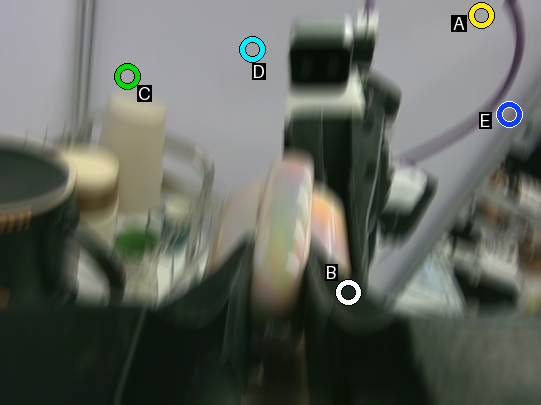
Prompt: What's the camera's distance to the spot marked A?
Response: 648 mm

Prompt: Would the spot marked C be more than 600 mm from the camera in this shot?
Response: yes

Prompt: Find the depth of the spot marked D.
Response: 764 mm

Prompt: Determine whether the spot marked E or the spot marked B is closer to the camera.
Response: the spot marked B

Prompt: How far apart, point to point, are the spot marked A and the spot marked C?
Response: 818 mm

